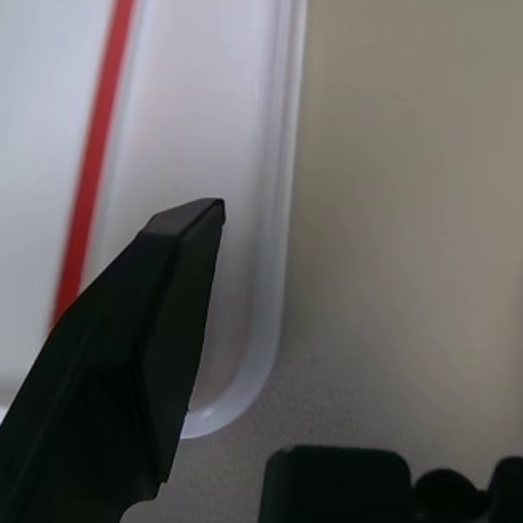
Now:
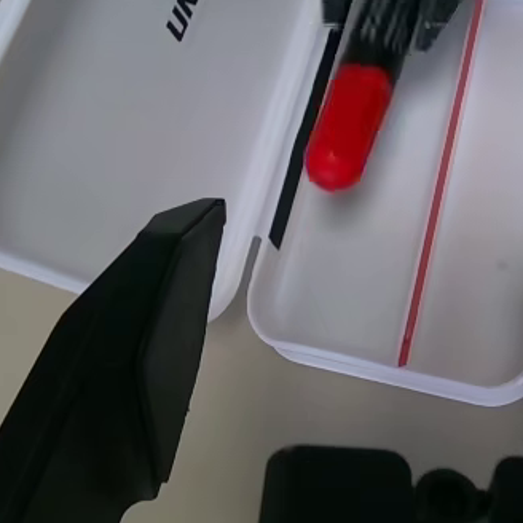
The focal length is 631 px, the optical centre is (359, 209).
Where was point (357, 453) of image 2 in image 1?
on the gripper
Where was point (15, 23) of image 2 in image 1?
out of view
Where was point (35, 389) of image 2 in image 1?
on the gripper
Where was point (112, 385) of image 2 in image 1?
on the gripper
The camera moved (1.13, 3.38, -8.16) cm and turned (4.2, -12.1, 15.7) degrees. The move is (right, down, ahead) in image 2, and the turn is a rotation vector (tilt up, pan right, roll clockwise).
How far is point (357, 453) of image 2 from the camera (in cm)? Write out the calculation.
Same point in image 1: it moves with the camera, so can't triangulate
Estimated depth ~ 6.4 cm
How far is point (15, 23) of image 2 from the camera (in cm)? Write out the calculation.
Same point in image 1: out of view, so can't triangulate
Estimated depth ~ 13.4 cm
